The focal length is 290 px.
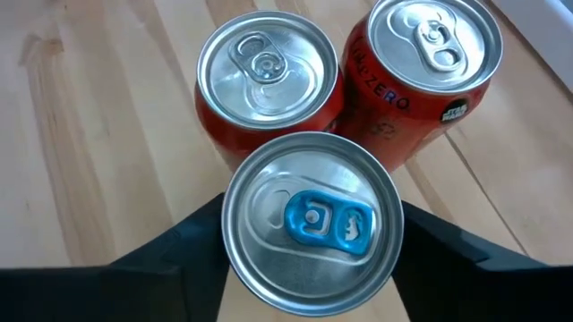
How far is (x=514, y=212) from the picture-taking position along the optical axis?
21.6 cm

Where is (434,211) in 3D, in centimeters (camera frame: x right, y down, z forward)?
(11.1, 3.9, 21.6)

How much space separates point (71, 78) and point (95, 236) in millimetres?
140

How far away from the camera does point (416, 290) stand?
8.0 centimetres

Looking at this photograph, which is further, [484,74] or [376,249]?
[484,74]

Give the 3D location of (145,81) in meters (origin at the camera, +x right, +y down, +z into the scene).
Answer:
(-0.120, -0.066, 0.248)

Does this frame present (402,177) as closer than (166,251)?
No

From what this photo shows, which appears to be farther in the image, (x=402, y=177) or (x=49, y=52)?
(x=49, y=52)

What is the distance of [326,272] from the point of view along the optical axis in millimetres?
79

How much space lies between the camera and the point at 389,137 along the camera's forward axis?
13.7 centimetres

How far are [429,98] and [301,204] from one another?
0.068 meters

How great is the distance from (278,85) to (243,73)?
0.046 ft

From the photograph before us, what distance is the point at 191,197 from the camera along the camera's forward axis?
8.60 inches

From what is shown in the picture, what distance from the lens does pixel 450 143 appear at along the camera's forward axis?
0.762 ft

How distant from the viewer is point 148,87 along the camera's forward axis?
24.7 cm

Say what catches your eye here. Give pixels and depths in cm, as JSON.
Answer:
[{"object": "table", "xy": [99, 134], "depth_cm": 23.3}, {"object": "glossy metal can", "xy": [312, 224], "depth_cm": 8.3}]

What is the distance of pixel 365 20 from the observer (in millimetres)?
120
